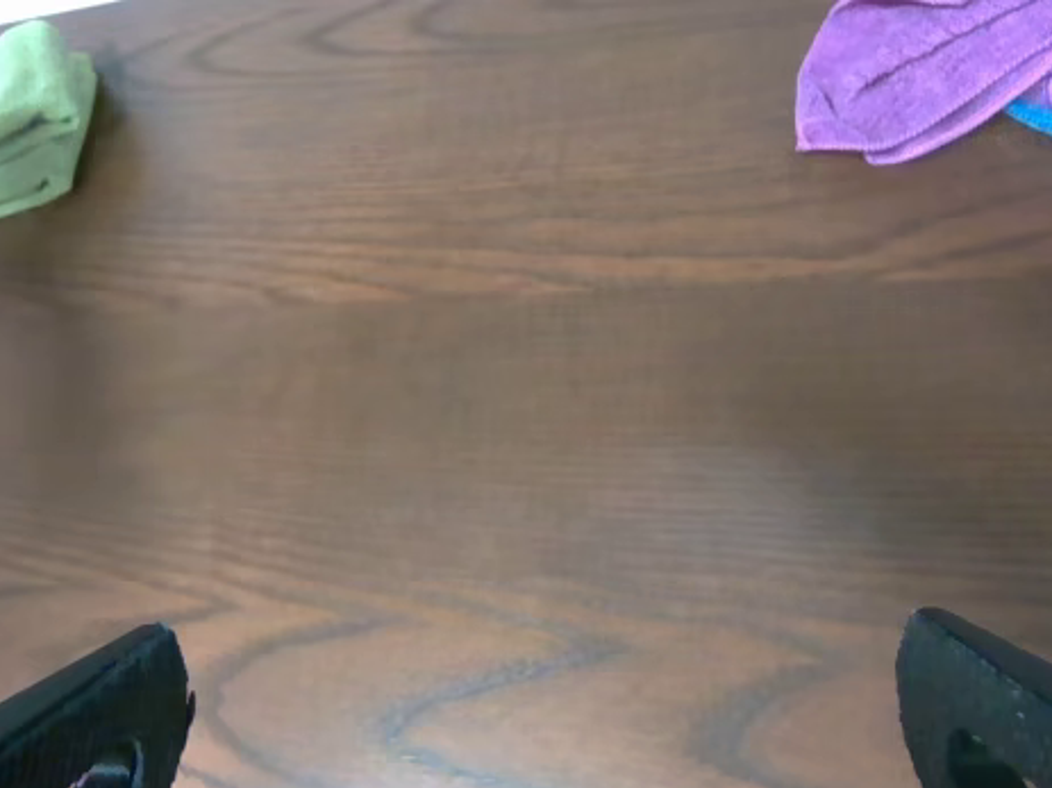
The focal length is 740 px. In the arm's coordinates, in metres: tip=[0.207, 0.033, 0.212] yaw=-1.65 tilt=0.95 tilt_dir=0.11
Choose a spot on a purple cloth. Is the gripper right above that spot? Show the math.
Purple cloth: at (919, 64)
Going straight down, the gripper lands at: (675, 759)
Gap right in the image ≈ 0.149 m
Gap up in the image ≈ 0.304 m
Image right, in the arm's axes = (cos(yaw), sin(yaw)) = (cos(-1.65), sin(-1.65)) = (-0.079, -0.997)
Image up, in the arm's axes = (-sin(yaw), cos(yaw)) = (0.997, -0.079)
Move = gap right × image right + gap up × image up = 0.149 × (-0.079, -0.997) + 0.304 × (0.997, -0.079) = (0.291, -0.173) m
Target = tip + move = (0.207, 0.033) + (0.291, -0.173) = (0.498, -0.140) m
Length of the move = √(0.291² + (-0.173)²) = 0.339 m
Lined up (within 0.02 m)? 0.339 ≥ 0.02, so no
